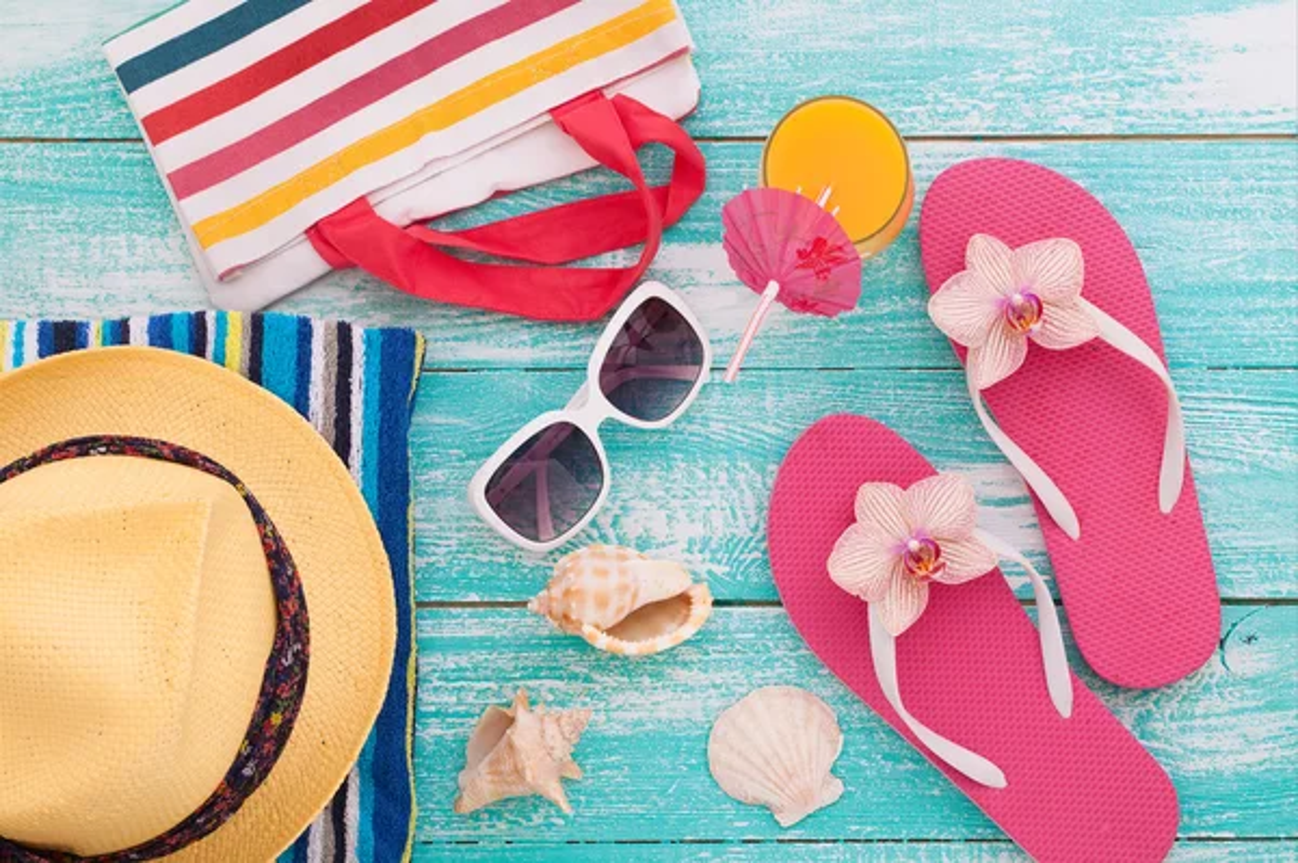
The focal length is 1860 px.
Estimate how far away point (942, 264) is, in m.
0.905
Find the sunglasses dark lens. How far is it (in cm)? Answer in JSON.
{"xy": [652, 362], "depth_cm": 88.6}
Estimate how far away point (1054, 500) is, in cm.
89.4
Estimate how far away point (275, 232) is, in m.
0.887
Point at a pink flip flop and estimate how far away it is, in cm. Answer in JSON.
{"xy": [1076, 405], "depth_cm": 90.8}
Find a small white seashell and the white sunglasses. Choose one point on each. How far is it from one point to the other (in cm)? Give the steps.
Small white seashell: at (624, 600), depth: about 86.4 cm
White sunglasses: at (570, 437), depth: about 87.9 cm
Gap in the image plane: about 8.0 cm
Depth gap = 87.9 - 86.4 = 1.5 cm
Total distance = sqrt(gap in the image plane^2 + depth gap^2) = sqrt(8.0^2 + 1.5^2) = 8.1 cm
